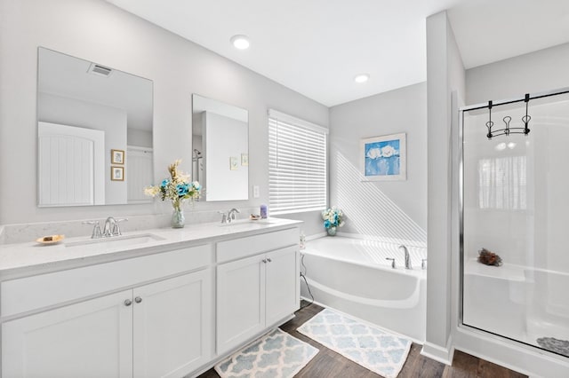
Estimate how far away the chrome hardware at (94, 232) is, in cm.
156.8
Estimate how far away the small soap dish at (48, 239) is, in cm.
137.9
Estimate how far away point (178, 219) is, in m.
1.933
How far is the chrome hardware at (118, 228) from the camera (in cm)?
164.2
